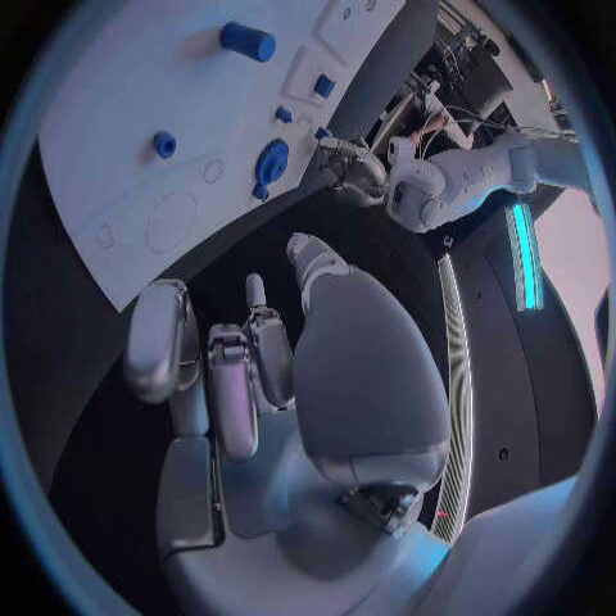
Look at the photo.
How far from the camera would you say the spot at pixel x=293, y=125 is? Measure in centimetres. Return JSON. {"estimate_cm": 19.9}
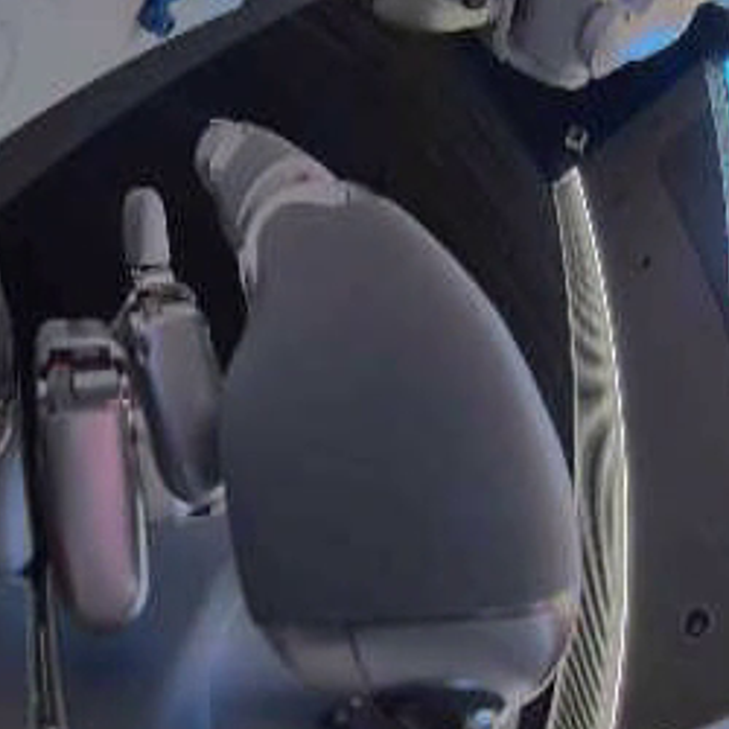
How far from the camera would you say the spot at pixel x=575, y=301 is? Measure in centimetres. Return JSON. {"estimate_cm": 205.3}
